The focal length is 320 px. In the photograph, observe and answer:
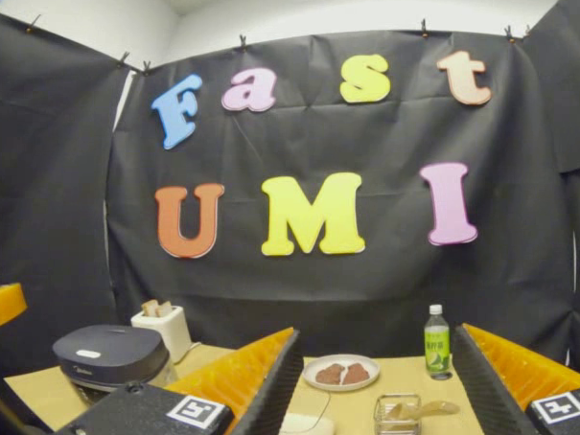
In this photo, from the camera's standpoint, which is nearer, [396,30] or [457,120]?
[457,120]

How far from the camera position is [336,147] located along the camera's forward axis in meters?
1.043

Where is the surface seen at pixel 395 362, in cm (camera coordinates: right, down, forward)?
(26.3, 46.0, 73.1)

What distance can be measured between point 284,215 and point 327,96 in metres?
0.522

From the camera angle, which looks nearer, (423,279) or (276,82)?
(423,279)

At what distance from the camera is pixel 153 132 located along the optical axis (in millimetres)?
1231

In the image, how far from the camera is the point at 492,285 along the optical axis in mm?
822

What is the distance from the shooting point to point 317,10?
1443 mm

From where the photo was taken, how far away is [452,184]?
88.7 cm

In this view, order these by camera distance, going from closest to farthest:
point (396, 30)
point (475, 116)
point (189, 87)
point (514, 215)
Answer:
point (514, 215), point (475, 116), point (396, 30), point (189, 87)

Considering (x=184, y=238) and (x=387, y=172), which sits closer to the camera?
(x=387, y=172)

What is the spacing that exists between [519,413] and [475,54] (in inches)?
53.38

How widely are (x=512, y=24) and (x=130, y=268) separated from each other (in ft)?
6.799

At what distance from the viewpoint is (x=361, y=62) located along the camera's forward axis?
1045 millimetres

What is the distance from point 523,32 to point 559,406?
1.601 meters

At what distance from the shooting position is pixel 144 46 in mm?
1675

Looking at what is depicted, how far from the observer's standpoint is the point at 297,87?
1102 millimetres

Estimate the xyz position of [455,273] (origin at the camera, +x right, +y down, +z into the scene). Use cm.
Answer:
(51.7, 21.0, 86.7)

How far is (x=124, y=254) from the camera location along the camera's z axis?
3.785 feet

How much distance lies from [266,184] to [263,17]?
136.5 cm

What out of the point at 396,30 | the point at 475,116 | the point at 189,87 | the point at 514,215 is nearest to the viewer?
the point at 514,215

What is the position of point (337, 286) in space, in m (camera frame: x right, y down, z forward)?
(0.147, 0.251, 0.969)

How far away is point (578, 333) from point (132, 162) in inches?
73.77
